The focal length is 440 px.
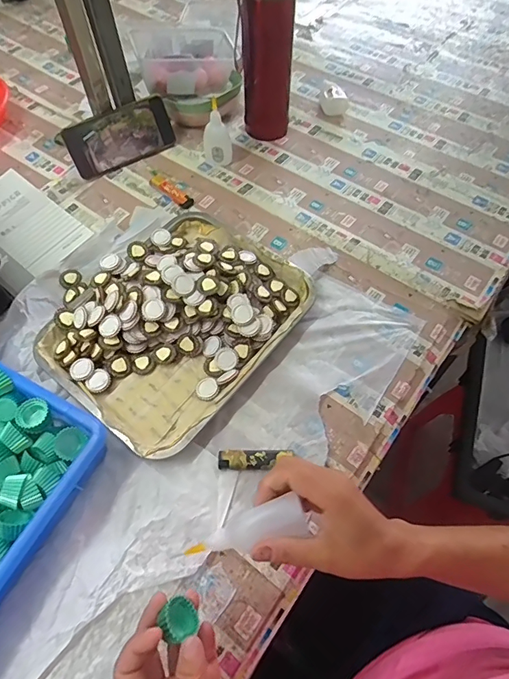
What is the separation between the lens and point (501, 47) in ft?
2.973

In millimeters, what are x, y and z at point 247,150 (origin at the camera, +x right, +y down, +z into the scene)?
(-12, -311, 730)

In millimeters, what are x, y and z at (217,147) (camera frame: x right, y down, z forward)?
(-58, -298, 688)

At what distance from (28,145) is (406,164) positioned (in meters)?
0.627

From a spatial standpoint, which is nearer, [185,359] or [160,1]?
[185,359]

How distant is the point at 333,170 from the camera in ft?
2.320

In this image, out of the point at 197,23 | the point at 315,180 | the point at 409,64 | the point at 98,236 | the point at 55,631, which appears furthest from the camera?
the point at 197,23

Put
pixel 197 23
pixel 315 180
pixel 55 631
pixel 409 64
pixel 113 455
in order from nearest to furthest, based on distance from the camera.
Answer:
1. pixel 55 631
2. pixel 113 455
3. pixel 315 180
4. pixel 409 64
5. pixel 197 23

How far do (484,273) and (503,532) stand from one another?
0.329 meters

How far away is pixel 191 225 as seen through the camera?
638mm

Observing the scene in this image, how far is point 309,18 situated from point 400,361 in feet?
2.922

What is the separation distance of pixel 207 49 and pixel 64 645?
2.904 feet

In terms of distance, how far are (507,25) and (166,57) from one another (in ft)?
2.526

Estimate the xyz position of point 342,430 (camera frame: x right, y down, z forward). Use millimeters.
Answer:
(98, 101, 494)

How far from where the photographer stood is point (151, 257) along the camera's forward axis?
0.587 metres

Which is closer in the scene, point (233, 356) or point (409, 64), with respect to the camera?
point (233, 356)

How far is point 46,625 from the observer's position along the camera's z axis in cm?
40.2

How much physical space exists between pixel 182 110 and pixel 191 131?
35 millimetres

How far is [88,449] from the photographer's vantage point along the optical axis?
1.419 ft

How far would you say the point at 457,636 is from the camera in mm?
448

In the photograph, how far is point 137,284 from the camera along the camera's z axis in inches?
21.51

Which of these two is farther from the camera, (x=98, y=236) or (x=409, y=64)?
(x=409, y=64)

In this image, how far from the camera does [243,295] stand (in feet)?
1.784
